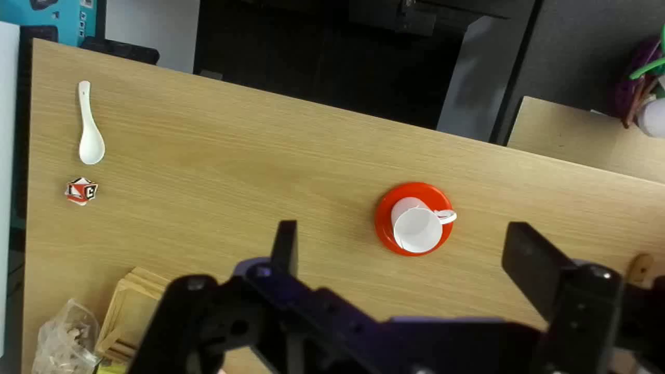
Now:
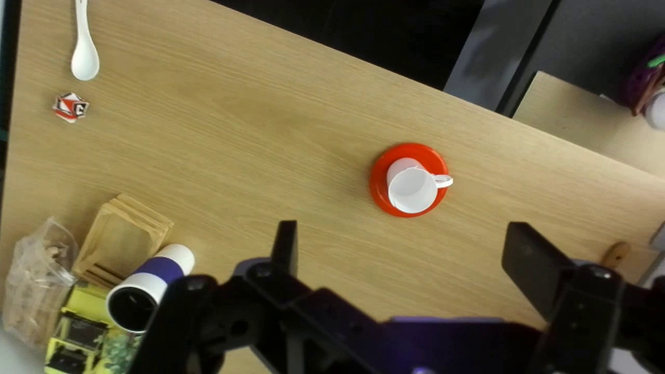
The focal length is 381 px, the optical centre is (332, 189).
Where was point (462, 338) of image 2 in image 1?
on the gripper
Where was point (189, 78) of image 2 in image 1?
[190, 149]
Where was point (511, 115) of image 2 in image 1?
[505, 142]
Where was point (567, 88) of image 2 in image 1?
[556, 108]
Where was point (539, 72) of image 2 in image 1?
[525, 97]
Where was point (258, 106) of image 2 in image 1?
[258, 167]
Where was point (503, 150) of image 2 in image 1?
[502, 178]
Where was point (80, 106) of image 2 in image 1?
[90, 188]
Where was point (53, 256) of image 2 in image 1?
[75, 338]
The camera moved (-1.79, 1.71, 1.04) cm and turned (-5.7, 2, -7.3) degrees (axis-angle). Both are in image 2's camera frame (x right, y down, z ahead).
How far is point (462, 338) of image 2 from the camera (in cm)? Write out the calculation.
Match in image 1: it moves with the camera, so can't triangulate
Depth by eye ≈ 9.0 cm
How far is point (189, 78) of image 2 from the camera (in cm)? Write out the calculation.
Match in image 1: (190, 149)
Lens distortion: small
Corrected for the turn = (190, 149) rotated by (5.7, -2, 7.3) degrees = (181, 90)
Shift in y = 90 - 78 = 12 px
Pixels from centre = 90 - 189 = -99 px
Depth = (focal length · move down - pixels from centre · move ahead) / shift = (381 · 1.71 - (-99) · 1.04) / 12 = (651.51 - (-102.96)) / 12 = 754.47 / 12 = 62.9 cm
